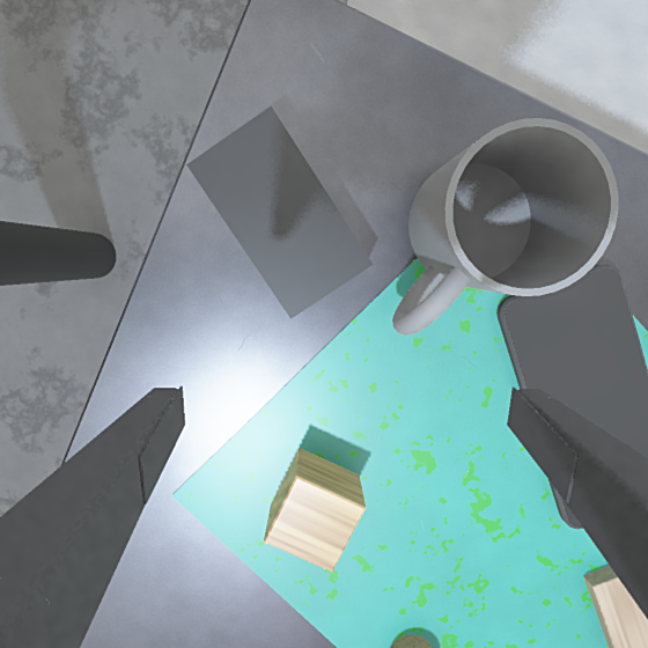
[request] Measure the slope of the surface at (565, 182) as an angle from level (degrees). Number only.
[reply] 90
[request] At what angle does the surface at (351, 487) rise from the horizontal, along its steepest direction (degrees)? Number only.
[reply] 90
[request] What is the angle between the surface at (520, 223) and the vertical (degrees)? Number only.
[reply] 90
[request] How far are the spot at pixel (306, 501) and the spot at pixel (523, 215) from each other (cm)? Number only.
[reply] 18.9
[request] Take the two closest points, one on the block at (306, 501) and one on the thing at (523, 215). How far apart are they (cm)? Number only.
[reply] 8.7
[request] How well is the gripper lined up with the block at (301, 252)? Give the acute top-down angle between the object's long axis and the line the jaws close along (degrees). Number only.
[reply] 56
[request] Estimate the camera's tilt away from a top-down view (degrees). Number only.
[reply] 7
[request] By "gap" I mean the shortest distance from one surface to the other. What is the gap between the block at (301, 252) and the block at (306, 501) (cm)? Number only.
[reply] 7.8
